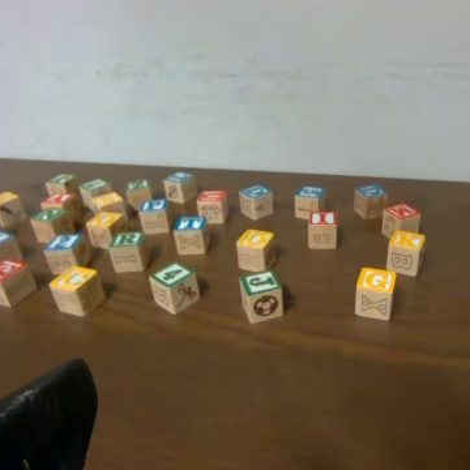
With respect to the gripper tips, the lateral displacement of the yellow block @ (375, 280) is 6 cm right.
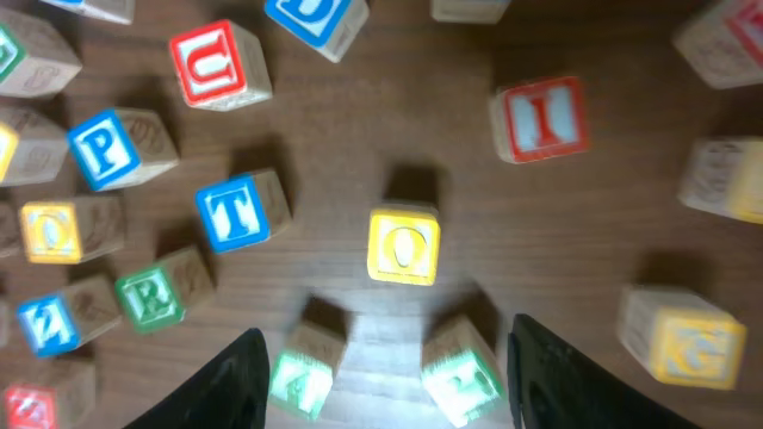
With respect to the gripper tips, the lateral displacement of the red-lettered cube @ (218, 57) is 7 cm left.
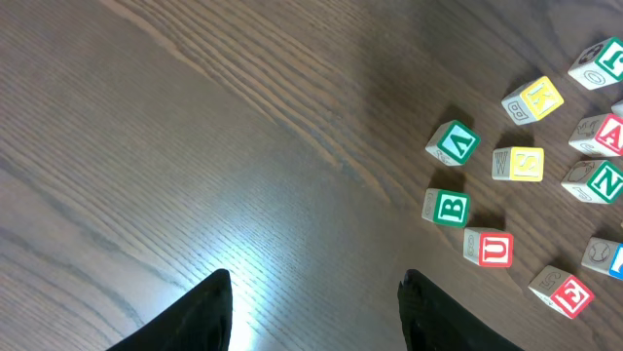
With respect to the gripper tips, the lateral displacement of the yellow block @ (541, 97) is 20 cm right.
